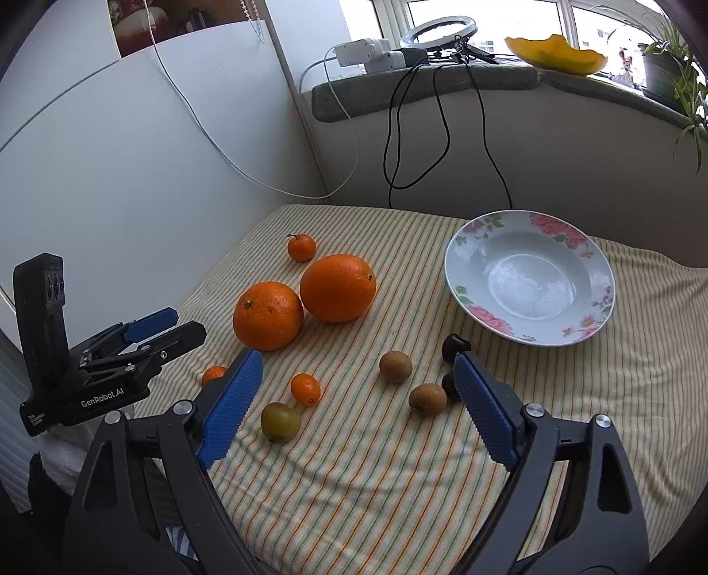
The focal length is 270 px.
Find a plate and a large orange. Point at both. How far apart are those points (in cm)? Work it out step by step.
Plate: at (527, 274), depth ≈ 24.2 cm
Large orange: at (337, 286), depth ≈ 24.0 cm
Offset in the image plane ≈ 19.4 cm
Depth offset = 24.2 - 24.0 = 0.2 cm
Straight-line distance = √(offset in the image plane² + depth offset²) = √(19.4² + 0.2²) = 19.4 cm
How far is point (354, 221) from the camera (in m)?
0.40
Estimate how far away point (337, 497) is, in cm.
15.0
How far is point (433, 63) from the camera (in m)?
0.35
